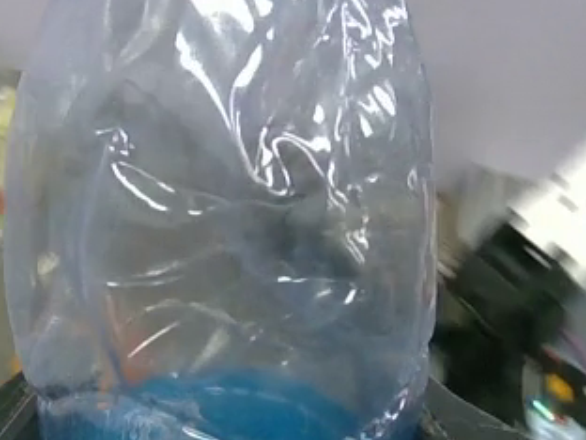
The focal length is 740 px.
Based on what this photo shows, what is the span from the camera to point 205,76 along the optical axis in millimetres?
83

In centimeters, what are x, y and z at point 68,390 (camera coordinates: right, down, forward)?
(-2.8, 2.1, 8.9)

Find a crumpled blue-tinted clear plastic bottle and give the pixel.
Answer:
(220, 279)

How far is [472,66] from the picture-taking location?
0.825 m

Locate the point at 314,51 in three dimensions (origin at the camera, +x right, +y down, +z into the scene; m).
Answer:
(0.002, -0.019, 0.086)

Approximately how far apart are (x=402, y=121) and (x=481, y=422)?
0.129ft

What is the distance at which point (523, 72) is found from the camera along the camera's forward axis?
817 millimetres

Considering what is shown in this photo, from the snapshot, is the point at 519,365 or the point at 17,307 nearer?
the point at 17,307

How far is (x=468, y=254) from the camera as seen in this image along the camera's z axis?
56.8 cm

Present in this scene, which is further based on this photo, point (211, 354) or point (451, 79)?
point (451, 79)

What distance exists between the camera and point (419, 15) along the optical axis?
80.6cm

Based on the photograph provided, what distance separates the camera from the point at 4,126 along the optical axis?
59.6 centimetres

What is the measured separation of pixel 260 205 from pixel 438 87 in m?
0.796

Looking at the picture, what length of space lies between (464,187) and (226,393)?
0.818 meters

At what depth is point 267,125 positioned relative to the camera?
83 mm

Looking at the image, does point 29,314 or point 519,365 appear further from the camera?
point 519,365

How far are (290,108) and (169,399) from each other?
36 mm

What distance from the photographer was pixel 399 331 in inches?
3.57
